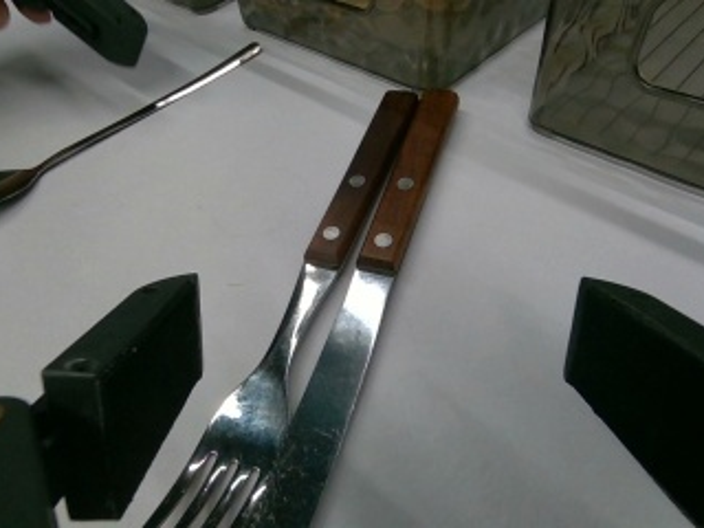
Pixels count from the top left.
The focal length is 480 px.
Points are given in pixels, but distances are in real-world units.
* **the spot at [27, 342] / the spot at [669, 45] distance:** 0.283 m
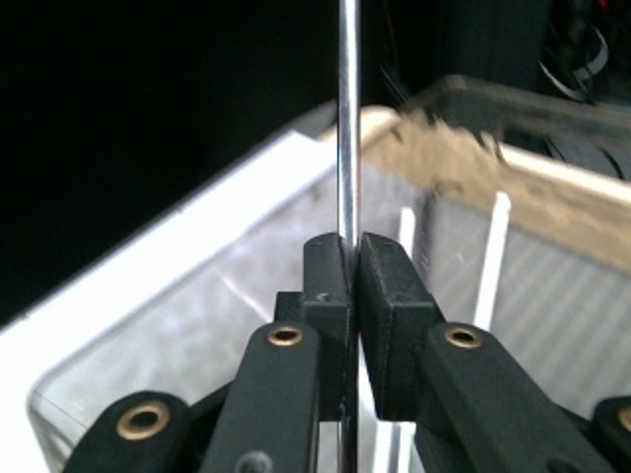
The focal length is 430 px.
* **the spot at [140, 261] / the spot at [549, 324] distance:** 0.255 m
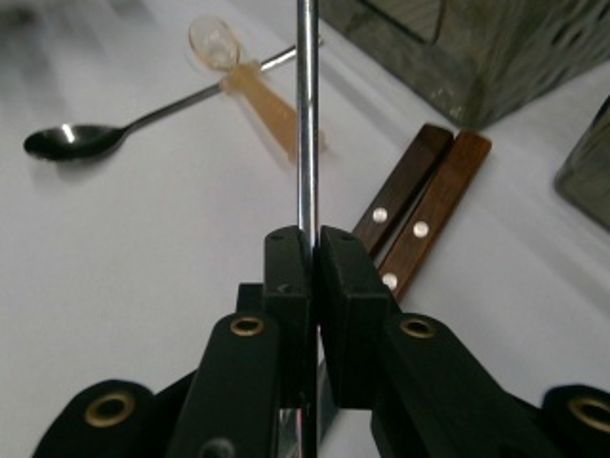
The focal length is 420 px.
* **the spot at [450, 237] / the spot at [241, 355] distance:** 0.143 m
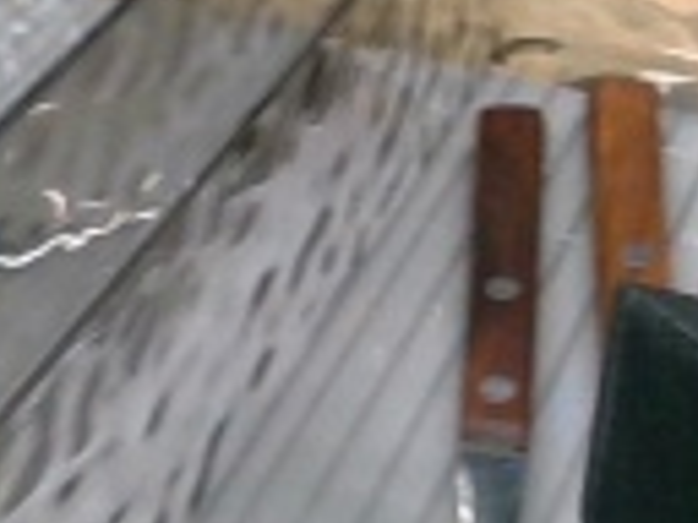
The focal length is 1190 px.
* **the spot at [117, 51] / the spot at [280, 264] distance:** 0.052 m
